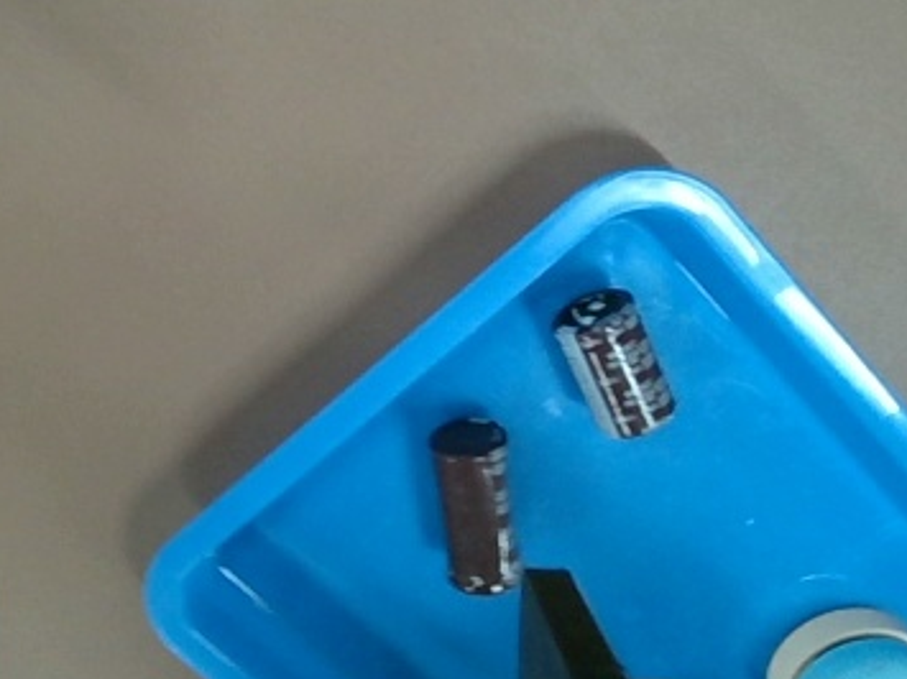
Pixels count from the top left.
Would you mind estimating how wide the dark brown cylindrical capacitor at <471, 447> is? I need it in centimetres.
2.3 centimeters.
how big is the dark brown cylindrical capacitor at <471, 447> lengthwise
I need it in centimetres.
6.7 centimeters.
